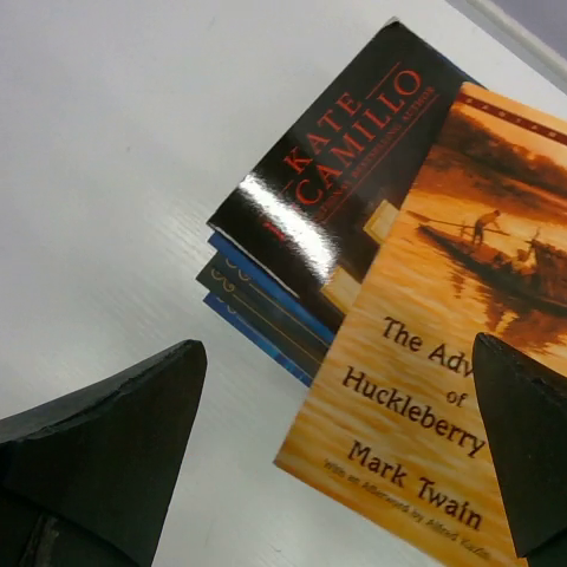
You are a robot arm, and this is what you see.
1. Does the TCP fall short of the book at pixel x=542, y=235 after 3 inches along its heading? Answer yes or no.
No
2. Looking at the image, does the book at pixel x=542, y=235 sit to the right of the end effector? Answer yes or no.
Yes
